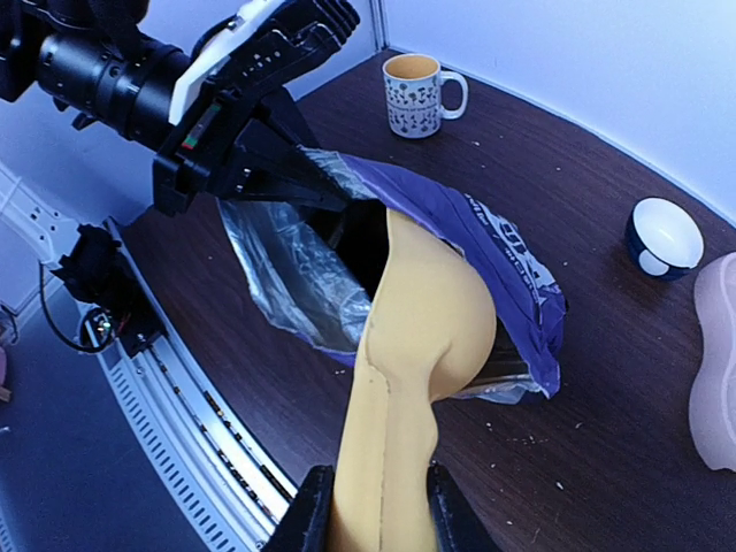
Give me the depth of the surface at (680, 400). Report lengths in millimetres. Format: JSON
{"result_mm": 347}
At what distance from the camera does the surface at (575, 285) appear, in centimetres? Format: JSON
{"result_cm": 44.6}
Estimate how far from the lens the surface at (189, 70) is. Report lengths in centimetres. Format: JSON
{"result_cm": 13.3}
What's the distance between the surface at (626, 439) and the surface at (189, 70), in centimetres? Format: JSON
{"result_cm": 48.8}
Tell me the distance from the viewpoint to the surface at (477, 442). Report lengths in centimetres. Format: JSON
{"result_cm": 36.8}
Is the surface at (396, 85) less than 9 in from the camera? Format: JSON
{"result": false}
